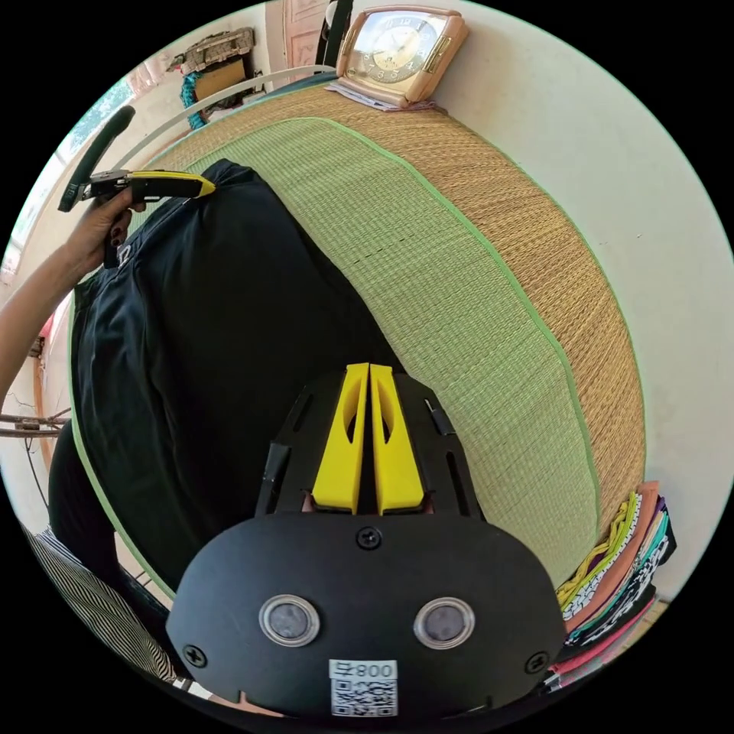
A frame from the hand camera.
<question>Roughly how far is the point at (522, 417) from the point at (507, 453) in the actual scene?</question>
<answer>About 3.8cm.</answer>
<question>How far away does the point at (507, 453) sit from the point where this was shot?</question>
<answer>About 17.1cm.</answer>
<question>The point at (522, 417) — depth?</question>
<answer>About 17.4cm.</answer>
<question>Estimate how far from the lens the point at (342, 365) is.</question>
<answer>About 16.6cm.</answer>
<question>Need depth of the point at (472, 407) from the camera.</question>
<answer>About 17.2cm.</answer>
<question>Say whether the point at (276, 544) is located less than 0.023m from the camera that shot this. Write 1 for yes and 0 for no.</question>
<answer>0</answer>
